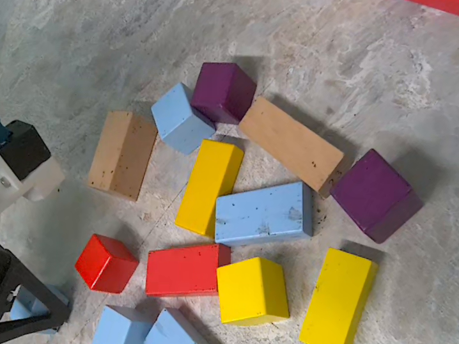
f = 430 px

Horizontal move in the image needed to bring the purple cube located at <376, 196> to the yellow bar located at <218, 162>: left.
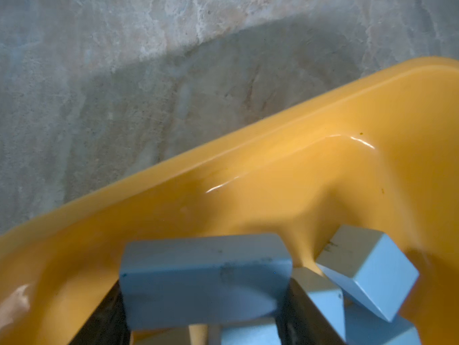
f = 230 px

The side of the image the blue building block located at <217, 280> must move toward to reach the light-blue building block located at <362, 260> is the right.
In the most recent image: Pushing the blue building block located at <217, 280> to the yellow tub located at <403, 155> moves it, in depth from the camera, farther
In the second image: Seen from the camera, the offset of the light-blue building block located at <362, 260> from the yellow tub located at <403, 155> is 5 centimeters to the left, 5 centimeters down and 3 centimeters back.
